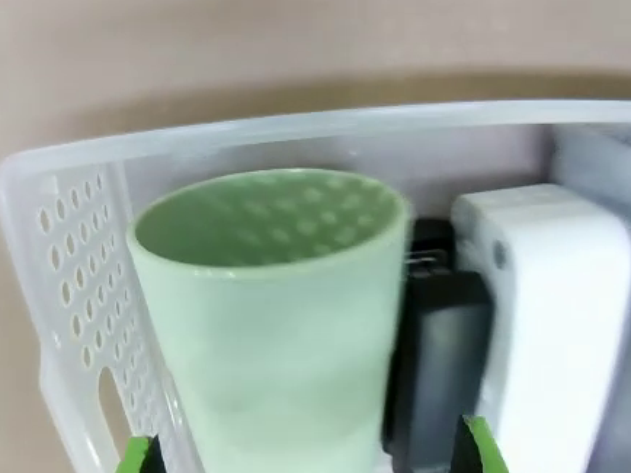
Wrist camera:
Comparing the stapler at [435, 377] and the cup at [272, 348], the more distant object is the stapler.
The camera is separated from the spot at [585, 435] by eighteen centimetres.
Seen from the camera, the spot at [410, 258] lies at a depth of twenty-one centimetres.
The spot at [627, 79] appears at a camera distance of twenty-one centimetres.
